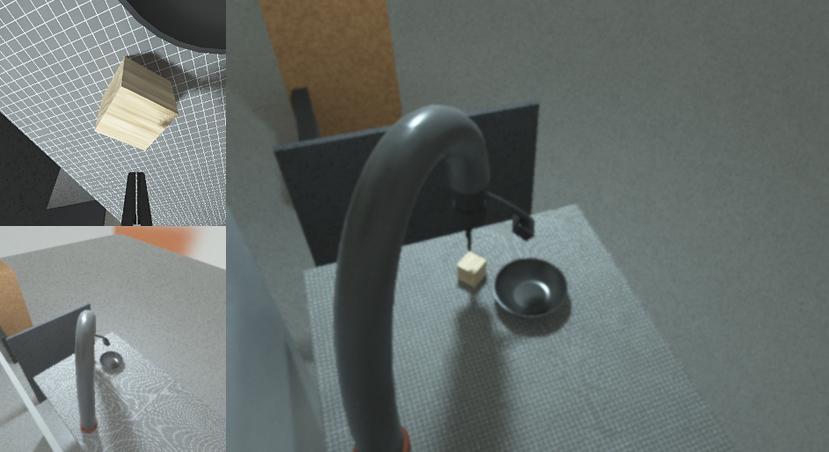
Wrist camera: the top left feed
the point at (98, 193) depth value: 0.293 meters
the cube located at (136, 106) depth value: 0.130 meters
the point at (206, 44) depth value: 0.111 meters
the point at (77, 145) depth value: 0.228 meters
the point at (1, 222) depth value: 0.462 meters
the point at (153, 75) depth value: 0.157 meters
